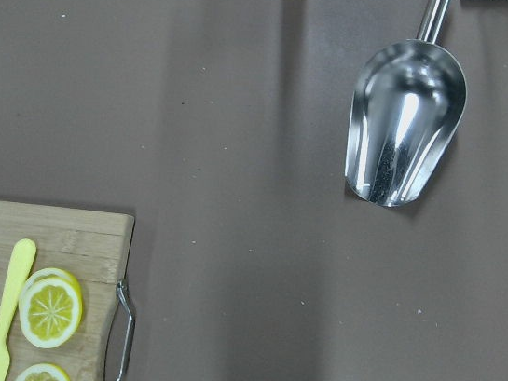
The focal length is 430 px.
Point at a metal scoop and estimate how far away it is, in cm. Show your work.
Position in the image: (405, 135)
Edge pixels: (369, 60), (466, 92)
Apparent span = sqrt((466 - 369)^2 + (92 - 60)^2) = 102 px
Real span: about 9.0 cm
Distance from the camera = focal length * real span / apparent span = 430 * 9.0 / 102 = 37.9 cm
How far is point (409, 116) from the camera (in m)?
0.390
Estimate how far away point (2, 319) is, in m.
0.395
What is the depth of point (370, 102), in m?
0.393
